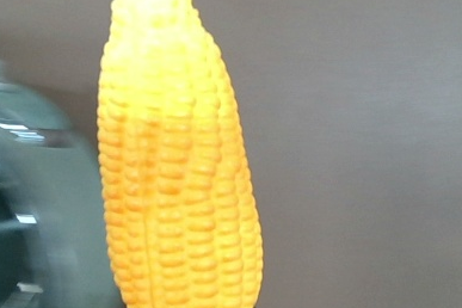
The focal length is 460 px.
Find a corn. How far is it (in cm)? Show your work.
Position in the image: (184, 244)
Edges: (104, 199), (250, 183)
Apparent size = √((250 − 104)² + (199 − 183)²) = 147 px
Physical size ≈ 4.2 cm
Depth = focal length × physical size ÷ apparent size = 460 × 4.2 ÷ 147 = 13.1 cm
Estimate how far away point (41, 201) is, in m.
0.254
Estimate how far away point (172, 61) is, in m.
0.119
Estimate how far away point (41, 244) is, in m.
0.255
